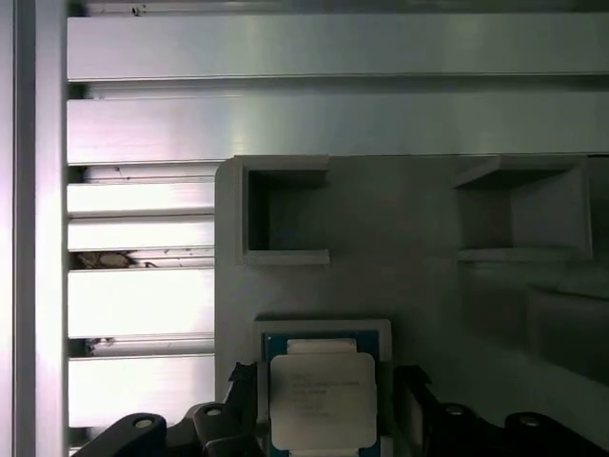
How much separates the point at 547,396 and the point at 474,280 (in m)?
0.063

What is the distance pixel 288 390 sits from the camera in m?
0.151

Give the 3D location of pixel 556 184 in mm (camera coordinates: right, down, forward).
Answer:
(96, -19, 141)

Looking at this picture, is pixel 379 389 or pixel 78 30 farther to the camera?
pixel 78 30

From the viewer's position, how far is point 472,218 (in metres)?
0.171

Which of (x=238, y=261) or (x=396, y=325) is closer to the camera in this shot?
(x=238, y=261)

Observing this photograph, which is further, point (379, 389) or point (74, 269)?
point (74, 269)

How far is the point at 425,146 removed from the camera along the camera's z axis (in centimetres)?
17.7

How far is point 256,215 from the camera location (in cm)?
14.4

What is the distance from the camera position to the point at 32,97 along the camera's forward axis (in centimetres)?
17.6

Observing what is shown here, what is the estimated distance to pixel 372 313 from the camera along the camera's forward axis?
0.551 feet

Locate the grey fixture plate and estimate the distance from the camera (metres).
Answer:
(427, 285), 0.169 metres

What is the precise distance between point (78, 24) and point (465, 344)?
23.3cm

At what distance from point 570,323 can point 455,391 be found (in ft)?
0.183

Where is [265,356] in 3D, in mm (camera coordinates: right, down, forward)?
(-16, 51, 155)

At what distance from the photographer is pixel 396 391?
13.4 centimetres

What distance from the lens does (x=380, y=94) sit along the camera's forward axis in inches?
7.05

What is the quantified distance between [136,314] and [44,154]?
0.283 ft
